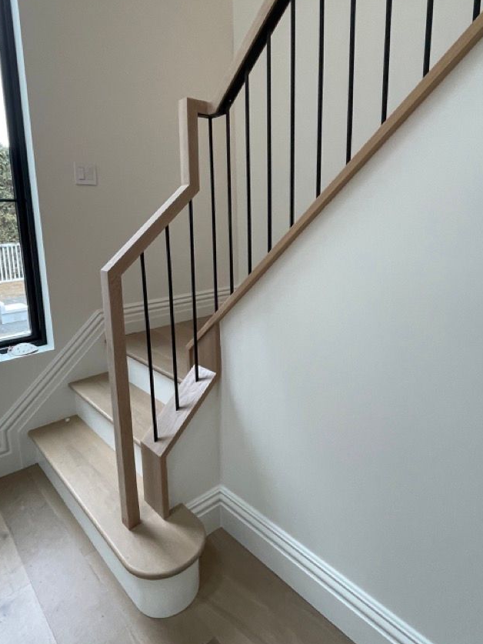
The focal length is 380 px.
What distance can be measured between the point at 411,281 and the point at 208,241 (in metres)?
1.87

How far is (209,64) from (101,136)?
0.93 meters

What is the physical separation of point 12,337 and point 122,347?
3.85 ft

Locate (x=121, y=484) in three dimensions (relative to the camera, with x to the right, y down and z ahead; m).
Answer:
(-0.40, 0.53, 1.34)

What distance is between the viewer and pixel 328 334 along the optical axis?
1.09m

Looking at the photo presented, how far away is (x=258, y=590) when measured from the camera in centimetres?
144

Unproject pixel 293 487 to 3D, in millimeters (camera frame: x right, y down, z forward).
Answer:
(178, 547, 1349)

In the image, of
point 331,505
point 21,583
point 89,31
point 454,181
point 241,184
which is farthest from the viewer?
point 241,184

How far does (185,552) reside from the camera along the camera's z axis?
132 centimetres

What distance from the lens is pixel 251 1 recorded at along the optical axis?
2200 millimetres

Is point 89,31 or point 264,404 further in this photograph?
point 89,31

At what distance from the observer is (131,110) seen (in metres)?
2.05

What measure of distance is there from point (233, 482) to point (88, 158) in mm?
1748

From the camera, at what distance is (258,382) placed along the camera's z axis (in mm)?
1358

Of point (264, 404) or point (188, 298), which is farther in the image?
point (188, 298)

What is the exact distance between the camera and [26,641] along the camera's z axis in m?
1.28

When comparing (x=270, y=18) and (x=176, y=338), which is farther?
(x=176, y=338)

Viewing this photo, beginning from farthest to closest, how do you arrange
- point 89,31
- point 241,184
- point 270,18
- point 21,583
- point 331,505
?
point 241,184
point 89,31
point 21,583
point 331,505
point 270,18

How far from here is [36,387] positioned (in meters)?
2.02

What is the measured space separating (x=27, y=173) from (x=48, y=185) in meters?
0.14

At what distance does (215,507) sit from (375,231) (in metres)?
1.32

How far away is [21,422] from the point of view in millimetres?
2012

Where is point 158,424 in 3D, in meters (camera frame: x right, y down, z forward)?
(-0.30, 0.37, 1.46)
